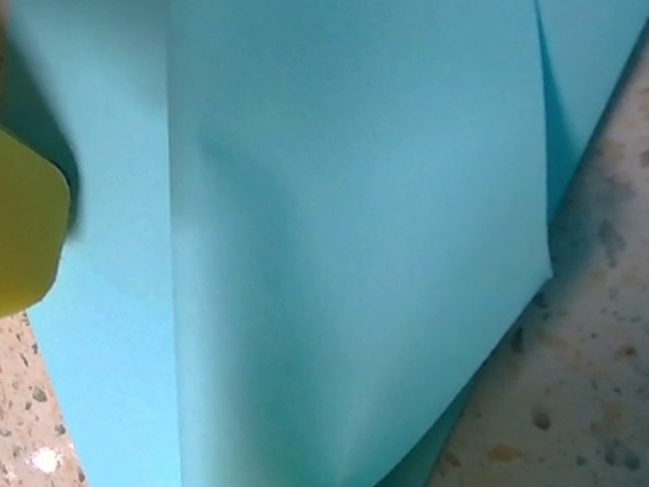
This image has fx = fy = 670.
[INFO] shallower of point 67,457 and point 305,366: Point 305,366.
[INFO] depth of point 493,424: 7.6 cm.
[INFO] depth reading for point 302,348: 8.5 cm.
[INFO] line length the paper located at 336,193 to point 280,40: 1.9 cm.
